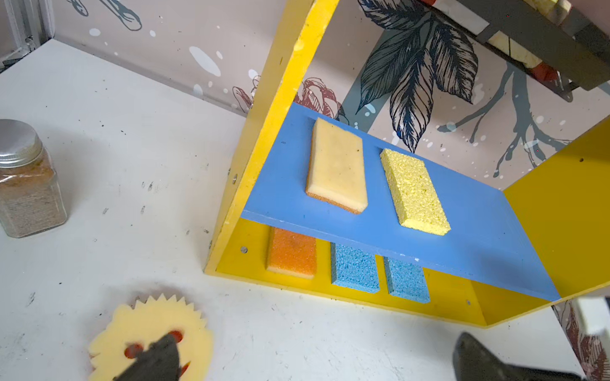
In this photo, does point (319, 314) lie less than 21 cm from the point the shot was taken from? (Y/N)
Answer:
N
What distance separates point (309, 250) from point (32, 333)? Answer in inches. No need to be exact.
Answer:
12 in
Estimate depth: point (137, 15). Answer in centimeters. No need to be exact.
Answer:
49 cm
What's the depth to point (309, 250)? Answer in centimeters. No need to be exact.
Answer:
42 cm
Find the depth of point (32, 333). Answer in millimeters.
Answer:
274 mm
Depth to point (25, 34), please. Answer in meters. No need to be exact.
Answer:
0.49 m
